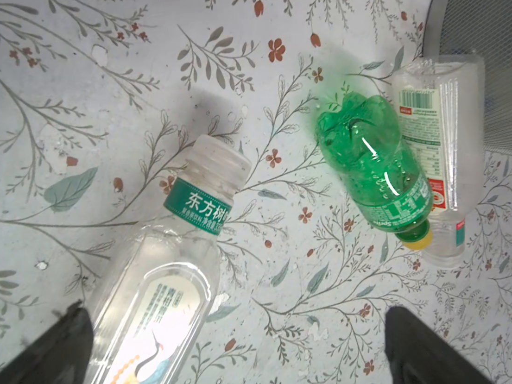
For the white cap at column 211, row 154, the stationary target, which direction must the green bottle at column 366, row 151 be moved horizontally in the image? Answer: Left
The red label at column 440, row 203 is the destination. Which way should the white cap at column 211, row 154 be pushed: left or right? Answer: Right
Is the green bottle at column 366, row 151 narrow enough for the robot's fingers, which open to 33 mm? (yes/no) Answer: No
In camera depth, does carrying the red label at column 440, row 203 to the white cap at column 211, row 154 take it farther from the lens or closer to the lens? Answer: Closer
